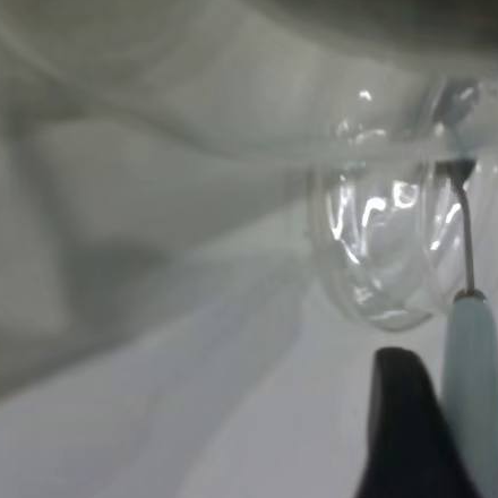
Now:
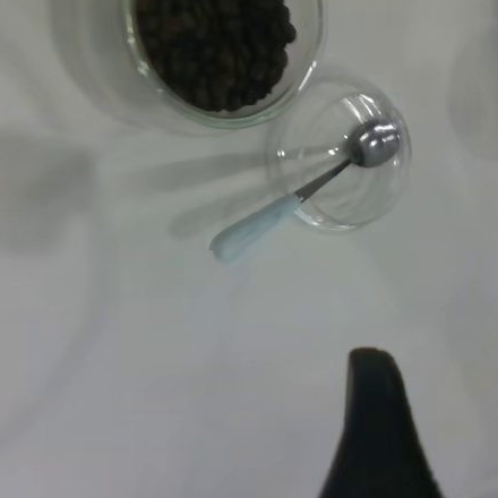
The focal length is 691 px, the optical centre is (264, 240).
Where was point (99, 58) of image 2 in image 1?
out of view
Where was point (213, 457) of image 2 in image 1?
out of view
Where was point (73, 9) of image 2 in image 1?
out of view
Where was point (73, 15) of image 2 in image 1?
out of view
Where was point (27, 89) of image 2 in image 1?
out of view
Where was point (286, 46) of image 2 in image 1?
out of view
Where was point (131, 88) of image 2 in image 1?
out of view
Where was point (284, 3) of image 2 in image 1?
out of view
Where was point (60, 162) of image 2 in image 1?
out of view
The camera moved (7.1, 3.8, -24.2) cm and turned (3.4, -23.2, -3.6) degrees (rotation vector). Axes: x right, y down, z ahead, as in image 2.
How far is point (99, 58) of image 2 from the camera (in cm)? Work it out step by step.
In image 1: out of view, so can't triangulate
Depth ≈ 33.6 cm
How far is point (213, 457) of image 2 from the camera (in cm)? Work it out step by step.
In image 1: out of view, so can't triangulate
Depth ≈ 40.9 cm
